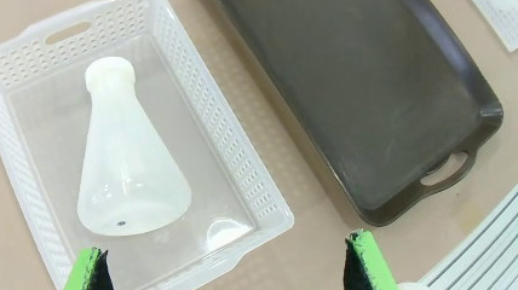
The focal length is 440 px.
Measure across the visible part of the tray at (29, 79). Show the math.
Physical size ≈ 21.1 cm
Edges: (21, 206), (224, 99)
Size in pixels = √((224 − 21)² + (206 − 99)²) = 229 px
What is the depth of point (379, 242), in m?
0.46
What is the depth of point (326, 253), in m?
0.45
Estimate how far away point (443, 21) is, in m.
0.54
